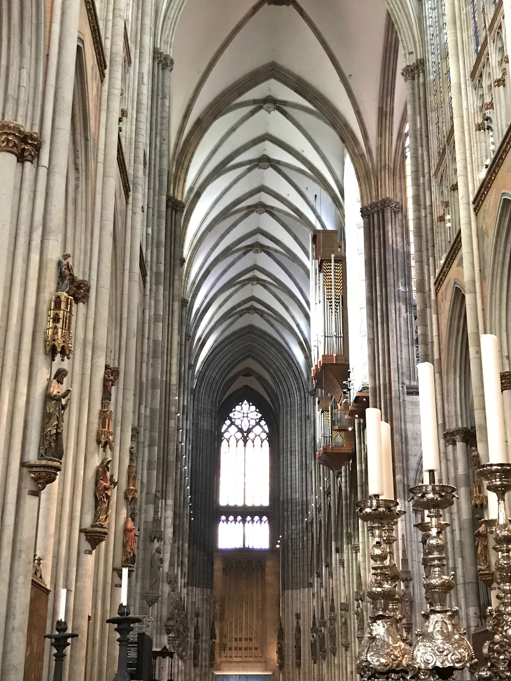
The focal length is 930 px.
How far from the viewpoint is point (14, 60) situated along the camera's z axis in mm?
8907

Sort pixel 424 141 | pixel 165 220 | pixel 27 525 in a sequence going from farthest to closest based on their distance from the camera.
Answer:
1. pixel 165 220
2. pixel 424 141
3. pixel 27 525

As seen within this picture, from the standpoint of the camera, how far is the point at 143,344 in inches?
733

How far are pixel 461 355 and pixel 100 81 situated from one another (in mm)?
8255

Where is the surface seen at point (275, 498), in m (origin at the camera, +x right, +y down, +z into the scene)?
(0.94, 7.51, 43.73)

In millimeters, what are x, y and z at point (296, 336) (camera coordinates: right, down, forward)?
(1756, -156, 39360)

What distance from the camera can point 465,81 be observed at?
15.2 metres

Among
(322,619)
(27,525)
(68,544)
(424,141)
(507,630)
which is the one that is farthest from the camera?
(322,619)

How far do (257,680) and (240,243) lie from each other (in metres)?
19.2

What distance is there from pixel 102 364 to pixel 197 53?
50.5ft

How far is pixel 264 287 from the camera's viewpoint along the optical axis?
127 feet

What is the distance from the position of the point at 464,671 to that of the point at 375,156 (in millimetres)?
22665

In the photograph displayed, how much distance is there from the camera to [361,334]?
24.7 m

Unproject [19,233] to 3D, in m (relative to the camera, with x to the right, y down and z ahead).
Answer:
(-2.12, -0.96, 8.45)

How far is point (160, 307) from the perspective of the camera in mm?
19325

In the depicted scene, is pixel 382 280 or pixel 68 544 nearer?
pixel 68 544

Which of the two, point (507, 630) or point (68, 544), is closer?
point (507, 630)

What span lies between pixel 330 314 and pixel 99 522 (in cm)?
1925

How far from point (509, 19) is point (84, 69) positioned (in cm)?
559

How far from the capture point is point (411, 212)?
18.9 meters

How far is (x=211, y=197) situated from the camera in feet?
103

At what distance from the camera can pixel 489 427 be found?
10.2 ft
